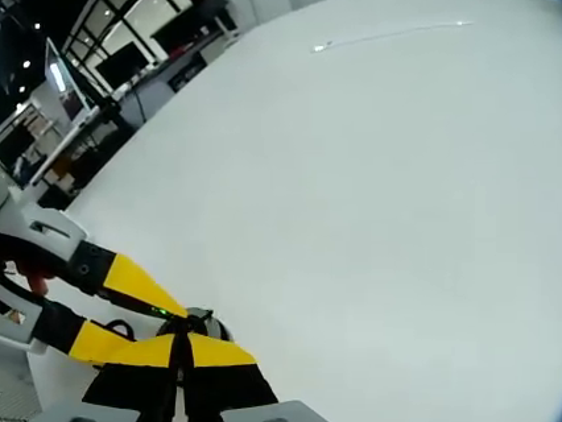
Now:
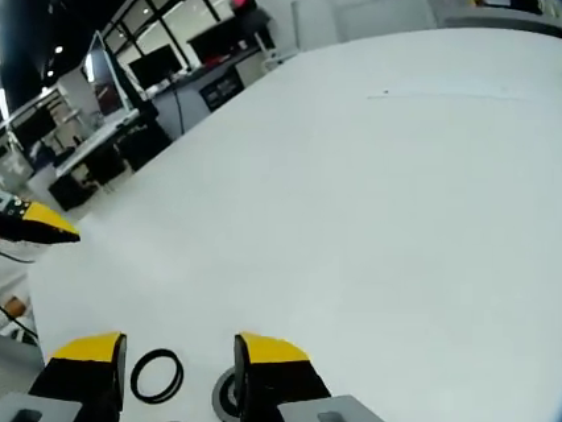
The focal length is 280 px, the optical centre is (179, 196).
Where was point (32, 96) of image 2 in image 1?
[8, 115]
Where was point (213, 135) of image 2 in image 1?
[173, 117]
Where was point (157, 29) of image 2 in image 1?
[121, 29]
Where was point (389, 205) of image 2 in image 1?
[331, 141]
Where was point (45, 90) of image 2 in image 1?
[20, 106]
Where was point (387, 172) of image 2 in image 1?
[328, 111]
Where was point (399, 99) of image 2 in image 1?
[344, 46]
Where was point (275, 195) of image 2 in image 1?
[219, 157]
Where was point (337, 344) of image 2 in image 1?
[277, 288]
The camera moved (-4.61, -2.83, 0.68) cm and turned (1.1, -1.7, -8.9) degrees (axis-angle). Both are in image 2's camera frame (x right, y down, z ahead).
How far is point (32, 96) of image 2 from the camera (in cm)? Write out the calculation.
Match in image 1: (8, 115)
Lens distortion: too large to triangulate
Depth: about 412.1 cm
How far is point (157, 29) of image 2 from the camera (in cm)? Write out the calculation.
Match in image 1: (121, 29)
Lens distortion: too large to triangulate
Depth: about 372.9 cm
